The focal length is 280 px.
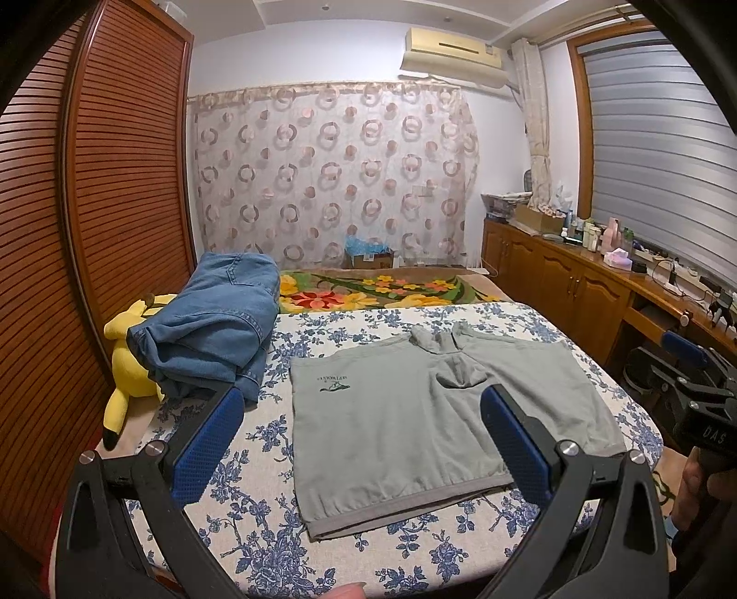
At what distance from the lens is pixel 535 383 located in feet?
1.068

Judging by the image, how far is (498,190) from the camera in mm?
2049

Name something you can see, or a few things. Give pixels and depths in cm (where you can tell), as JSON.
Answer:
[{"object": "yellow plush toy", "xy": [127, 364], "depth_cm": 47.6}, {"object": "slatted wardrobe", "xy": [92, 208]}, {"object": "flowered blanket", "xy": [369, 290], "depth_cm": 133.0}, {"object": "blue-flowered cloth", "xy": [258, 516], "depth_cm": 18.3}]

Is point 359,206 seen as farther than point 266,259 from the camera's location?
Yes

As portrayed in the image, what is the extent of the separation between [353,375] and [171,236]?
1.076 metres

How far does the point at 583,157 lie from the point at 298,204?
2121mm

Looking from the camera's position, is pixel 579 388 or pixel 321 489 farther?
pixel 579 388

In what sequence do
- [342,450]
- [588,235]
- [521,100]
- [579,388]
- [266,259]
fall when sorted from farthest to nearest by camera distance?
[521,100] > [588,235] > [266,259] > [579,388] > [342,450]

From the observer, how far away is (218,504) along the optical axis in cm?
18.6

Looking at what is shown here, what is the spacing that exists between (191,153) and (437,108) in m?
1.937

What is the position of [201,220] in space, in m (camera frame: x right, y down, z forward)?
(-1.265, -0.706, 1.928)

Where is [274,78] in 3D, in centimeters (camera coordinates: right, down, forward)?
(-65.8, -175.0, 154.7)

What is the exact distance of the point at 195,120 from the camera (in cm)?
157.3

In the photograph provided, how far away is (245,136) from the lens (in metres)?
1.710

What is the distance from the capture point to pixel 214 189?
1.842 meters

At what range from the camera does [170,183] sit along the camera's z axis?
0.923m

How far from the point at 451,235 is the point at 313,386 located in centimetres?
209.7

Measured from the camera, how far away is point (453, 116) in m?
1.772
